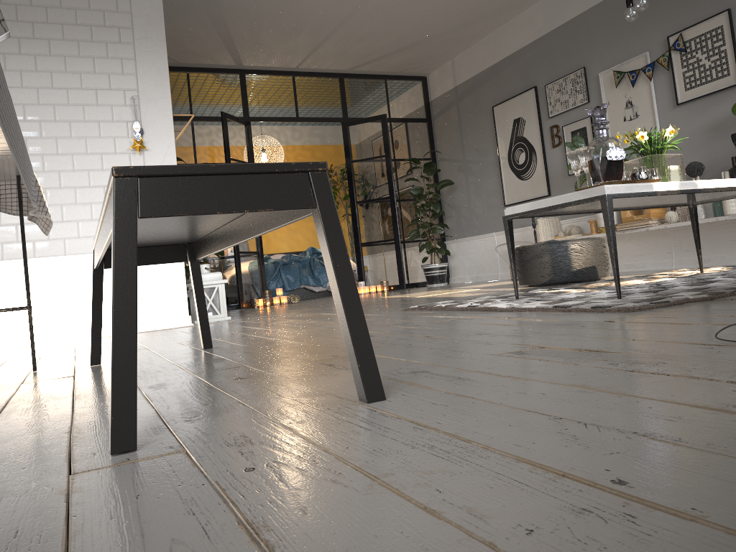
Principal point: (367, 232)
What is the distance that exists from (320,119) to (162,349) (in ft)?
19.4

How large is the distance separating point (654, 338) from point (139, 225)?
139 cm

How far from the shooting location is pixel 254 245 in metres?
7.73

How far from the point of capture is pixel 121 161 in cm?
466

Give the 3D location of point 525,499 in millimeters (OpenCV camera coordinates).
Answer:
(151, 257, 610)

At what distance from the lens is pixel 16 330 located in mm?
4291

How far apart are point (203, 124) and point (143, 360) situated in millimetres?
5746

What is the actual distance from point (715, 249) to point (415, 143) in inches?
180

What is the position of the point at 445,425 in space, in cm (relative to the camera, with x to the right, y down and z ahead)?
(11, 28, 92)

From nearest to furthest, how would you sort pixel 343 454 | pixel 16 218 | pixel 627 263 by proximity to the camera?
pixel 343 454 < pixel 16 218 < pixel 627 263

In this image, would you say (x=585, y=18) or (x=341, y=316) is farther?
(x=585, y=18)

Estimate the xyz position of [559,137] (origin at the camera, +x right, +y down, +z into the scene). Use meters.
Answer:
(2.04, -1.01, 6.78)

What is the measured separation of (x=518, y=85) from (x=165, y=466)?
7082mm

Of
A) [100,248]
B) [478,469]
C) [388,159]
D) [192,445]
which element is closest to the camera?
[478,469]

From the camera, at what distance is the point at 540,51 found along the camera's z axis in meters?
6.97

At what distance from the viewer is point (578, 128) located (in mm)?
6510

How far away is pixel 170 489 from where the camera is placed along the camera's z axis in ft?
2.50

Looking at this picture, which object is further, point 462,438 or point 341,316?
point 341,316

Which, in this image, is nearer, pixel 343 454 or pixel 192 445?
pixel 343 454

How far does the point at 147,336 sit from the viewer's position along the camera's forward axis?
3980 millimetres

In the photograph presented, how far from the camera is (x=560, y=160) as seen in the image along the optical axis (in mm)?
6808

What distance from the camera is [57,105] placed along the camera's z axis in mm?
4530

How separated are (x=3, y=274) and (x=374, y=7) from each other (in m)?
4.32
